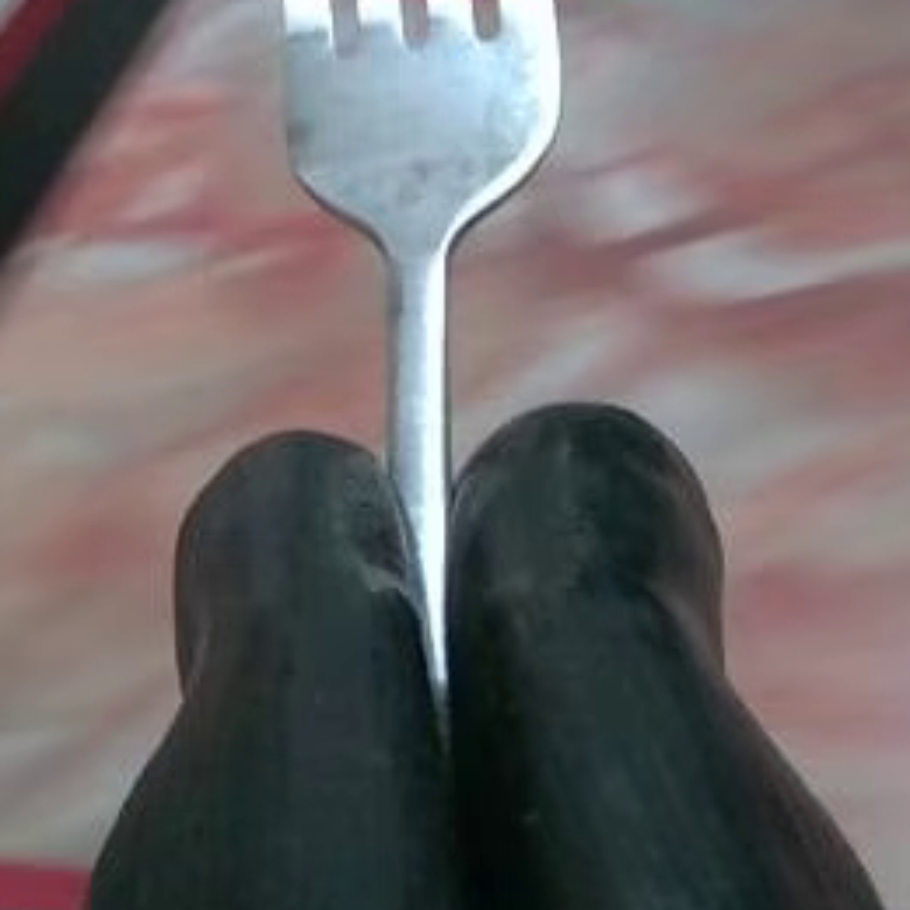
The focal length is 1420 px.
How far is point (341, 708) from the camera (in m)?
0.069
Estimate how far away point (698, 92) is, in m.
0.323
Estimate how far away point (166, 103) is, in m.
0.363
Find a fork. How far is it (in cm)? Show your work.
Position in the image: (411, 134)
Edge pixels: (292, 162), (544, 149)
Size in pixels = √((544 − 292)² + (162 − 149)²) = 252 px
True size ≈ 2.1 cm
Distance from the camera = focal length × true size / size in pixels = 1420 × 2.1 / 252 = 11.8 cm
